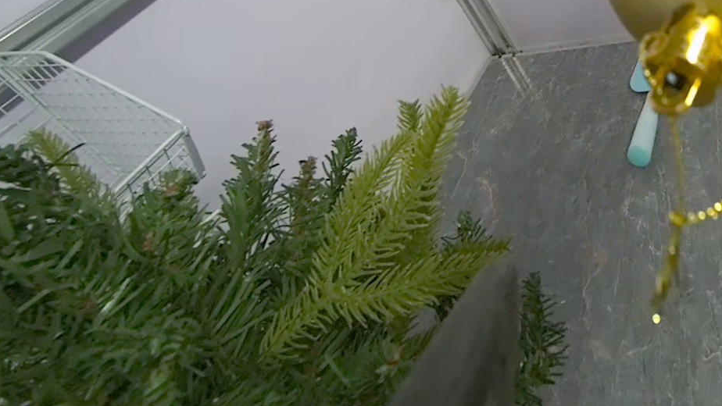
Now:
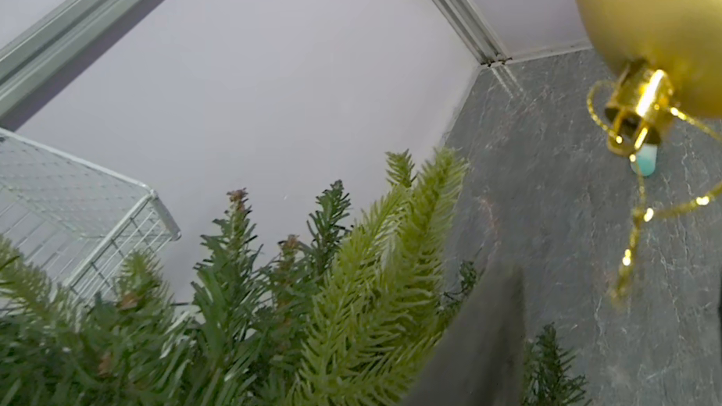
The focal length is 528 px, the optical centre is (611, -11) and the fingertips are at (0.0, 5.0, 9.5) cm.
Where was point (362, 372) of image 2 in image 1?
[364, 283]
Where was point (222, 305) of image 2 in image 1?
[245, 217]
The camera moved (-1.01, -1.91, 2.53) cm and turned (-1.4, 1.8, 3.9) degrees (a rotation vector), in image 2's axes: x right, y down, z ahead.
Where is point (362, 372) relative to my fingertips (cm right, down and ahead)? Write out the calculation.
In image 1: (364, 283)
Lens distortion: small
With the camera's turn undone = (364, 283) rotated by (1.4, -1.8, -3.9) degrees = (367, 287)
Disparity in y = 287 - 372 = -85 px
Pixels from centre = 287 - (-11) = 298 px
Depth = (focal length * move down - pixels from centre * move ahead) / disparity = (528 * (-1.91) - 298 * 2.53) / (-85) = (-1008.48 - 753.94) / (-85) = -1762.42 / (-85) = 20.7 cm
Right of the camera ≈ -9.8 cm
Down from the camera ≈ 14.1 cm
Offset = (right, down, depth) - fingertips = (-9.8, 14.1, 20.7) - (0.0, 5.0, 9.5) = (-9.8, 9.1, 11.2) cm
Between the fingers? no
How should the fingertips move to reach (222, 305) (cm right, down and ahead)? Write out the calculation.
In image 1: (245, 217)
Lens distortion: small
With the camera's turn undone = (245, 217) rotated by (1.4, -1.8, -3.9) degrees = (240, 232)
Disparity in y = 232 - 305 = -73 px
Pixels from centre = 232 - (-11) = 243 px
Depth = (focal length * move down - pixels from centre * move ahead) / disparity = (528 * (-1.91) - 243 * 2.53) / (-73) = (-1008.48 - 614.79) / (-73) = -1623.27 / (-73) = 22.2 cm
Right of the camera ≈ -16.5 cm
Down from the camera ≈ 12.5 cm
Offset = (right, down, depth) - fingertips = (-16.5, 12.5, 22.2) - (0.0, 5.0, 9.5) = (-16.5, 7.5, 12.7) cm
Between the fingers? no
